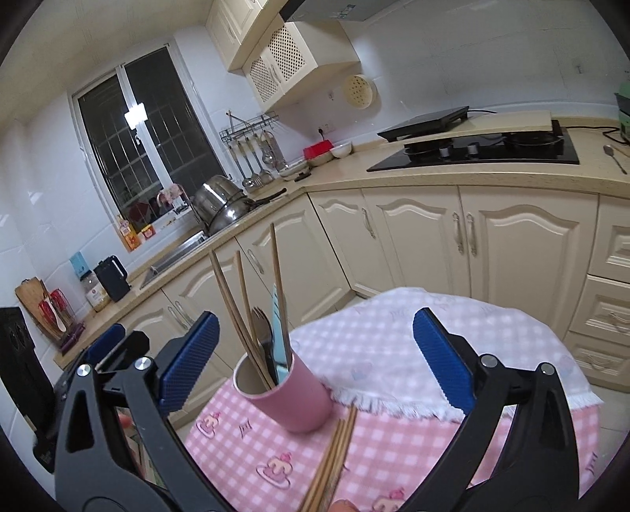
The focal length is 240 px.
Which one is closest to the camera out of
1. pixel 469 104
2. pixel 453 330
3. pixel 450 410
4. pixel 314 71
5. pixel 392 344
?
pixel 450 410

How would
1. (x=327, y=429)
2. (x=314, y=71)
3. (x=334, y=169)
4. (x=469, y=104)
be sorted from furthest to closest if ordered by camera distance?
(x=334, y=169) > (x=314, y=71) > (x=469, y=104) > (x=327, y=429)

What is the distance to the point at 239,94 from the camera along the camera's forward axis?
1.492 meters

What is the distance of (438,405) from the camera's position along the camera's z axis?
20.2cm

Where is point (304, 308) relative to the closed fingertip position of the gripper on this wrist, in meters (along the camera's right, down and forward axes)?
(-0.072, 0.336, 1.213)

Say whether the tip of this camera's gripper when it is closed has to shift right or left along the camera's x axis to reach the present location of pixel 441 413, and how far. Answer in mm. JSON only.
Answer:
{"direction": "right", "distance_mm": 134}

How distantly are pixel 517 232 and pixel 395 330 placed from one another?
453 millimetres

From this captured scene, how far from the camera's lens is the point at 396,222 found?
857 mm

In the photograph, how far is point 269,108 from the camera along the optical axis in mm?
1516

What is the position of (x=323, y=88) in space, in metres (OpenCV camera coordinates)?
(0.041, -1.064, 1.434)

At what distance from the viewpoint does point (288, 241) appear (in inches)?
48.61

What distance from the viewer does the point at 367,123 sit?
136.6cm

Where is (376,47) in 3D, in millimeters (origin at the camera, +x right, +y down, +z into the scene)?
(316, -1038, 952)

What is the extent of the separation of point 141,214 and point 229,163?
0.733m

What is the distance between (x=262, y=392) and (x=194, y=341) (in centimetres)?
23.1

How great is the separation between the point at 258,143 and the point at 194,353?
176.8 centimetres

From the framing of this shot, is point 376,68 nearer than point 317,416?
No

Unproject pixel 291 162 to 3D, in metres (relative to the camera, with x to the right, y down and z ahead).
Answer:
(-0.193, -0.618, 1.794)

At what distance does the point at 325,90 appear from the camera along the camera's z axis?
1440mm

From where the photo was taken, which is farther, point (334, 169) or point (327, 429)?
point (334, 169)

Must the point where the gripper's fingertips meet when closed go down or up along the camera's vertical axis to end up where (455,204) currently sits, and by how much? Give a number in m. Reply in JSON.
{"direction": "up", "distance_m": 0.144}

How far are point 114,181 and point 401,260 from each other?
1812 mm

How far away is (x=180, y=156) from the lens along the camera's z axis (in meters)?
1.432

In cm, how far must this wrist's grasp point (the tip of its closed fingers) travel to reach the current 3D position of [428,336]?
6.0

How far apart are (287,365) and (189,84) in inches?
74.94

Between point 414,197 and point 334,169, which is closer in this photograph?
point 414,197

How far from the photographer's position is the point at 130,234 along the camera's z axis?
1.265 m
